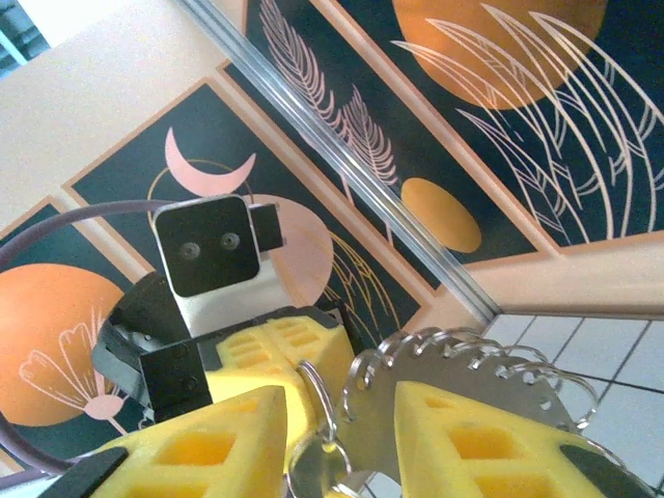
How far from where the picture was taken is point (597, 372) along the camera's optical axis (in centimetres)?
50.8

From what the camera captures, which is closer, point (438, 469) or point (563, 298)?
point (438, 469)

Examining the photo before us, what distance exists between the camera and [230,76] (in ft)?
2.591

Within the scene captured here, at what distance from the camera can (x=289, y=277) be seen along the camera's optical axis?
0.776 m

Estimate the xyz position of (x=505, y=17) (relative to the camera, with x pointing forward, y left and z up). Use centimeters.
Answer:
(39.3, -16.8, 22.9)

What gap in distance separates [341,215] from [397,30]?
37.7 centimetres

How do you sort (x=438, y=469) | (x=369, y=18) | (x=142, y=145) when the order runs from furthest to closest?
(x=142, y=145)
(x=369, y=18)
(x=438, y=469)

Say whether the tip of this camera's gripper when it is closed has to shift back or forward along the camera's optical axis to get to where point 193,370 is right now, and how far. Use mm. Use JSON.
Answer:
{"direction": "forward", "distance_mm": 84}

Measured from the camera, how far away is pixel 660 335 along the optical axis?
0.478 meters

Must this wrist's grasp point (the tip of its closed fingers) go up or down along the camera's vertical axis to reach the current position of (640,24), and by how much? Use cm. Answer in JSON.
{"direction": "up", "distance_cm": 21.5}

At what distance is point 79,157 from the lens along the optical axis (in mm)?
704

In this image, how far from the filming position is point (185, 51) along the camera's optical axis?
772mm

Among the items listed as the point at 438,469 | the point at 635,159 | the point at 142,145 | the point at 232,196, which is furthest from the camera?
the point at 142,145

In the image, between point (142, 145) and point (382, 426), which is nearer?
point (382, 426)

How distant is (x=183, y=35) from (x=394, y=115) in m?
0.456

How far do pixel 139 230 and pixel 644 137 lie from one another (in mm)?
719

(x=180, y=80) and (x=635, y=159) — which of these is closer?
(x=635, y=159)

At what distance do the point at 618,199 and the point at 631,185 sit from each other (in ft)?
0.084

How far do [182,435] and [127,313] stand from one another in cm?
19.7

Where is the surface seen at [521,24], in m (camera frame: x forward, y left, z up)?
(0.387, -0.181, 0.218)

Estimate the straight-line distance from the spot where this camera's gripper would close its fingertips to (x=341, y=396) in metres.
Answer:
0.025

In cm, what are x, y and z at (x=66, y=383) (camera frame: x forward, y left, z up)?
(66.3, 43.2, -21.2)

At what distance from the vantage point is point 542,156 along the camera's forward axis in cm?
48.2

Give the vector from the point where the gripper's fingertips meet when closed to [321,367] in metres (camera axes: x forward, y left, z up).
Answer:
(0.028, 0.005, 0.001)

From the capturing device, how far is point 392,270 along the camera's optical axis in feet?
2.708

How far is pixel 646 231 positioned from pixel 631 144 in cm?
11.6

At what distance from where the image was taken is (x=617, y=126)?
15.38 inches
